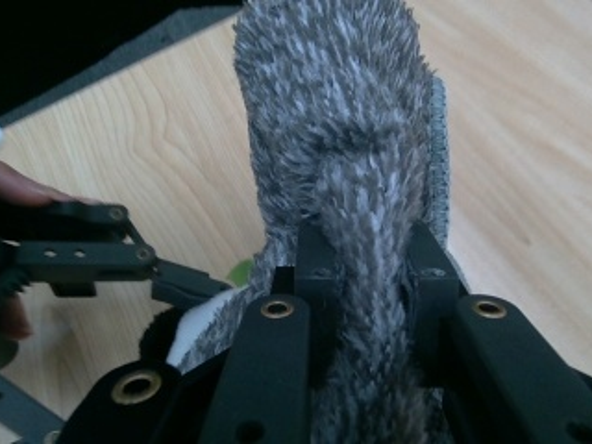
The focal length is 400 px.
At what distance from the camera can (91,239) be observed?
179 mm

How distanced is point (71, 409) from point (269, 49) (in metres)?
0.25

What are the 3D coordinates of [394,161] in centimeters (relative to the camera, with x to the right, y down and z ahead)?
(2.2, -1.3, 8.6)

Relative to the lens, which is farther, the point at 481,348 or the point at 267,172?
the point at 267,172

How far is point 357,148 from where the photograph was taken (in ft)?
0.29

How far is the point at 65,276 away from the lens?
17.1 cm

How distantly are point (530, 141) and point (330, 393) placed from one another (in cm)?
25.7

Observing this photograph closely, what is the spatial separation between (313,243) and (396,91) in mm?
41

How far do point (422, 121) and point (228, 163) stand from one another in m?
0.21

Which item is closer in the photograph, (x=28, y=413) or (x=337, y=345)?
(x=337, y=345)

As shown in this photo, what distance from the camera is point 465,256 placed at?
0.24 metres

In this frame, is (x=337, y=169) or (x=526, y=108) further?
(x=526, y=108)

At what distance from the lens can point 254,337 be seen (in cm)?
6.4

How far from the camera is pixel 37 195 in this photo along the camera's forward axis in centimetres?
16.3

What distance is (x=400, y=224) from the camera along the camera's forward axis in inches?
3.32

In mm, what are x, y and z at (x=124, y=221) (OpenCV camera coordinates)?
(-74, 0, 181)

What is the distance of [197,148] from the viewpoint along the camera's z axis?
1.014 feet

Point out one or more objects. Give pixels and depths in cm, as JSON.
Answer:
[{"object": "cloth", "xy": [343, 119], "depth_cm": 8.7}]
